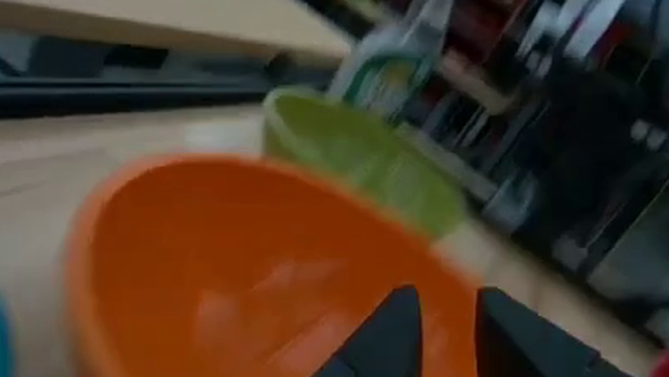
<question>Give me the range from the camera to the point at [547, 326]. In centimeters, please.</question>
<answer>8.2 cm</answer>
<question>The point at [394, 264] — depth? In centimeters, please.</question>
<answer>32.9 cm</answer>
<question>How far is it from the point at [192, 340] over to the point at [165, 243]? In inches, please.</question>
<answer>2.1 in</answer>
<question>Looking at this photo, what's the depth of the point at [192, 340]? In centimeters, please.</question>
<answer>28.2 cm</answer>
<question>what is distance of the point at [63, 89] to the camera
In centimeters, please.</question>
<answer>42.8 cm</answer>
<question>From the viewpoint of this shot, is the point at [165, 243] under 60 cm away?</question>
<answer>Yes</answer>
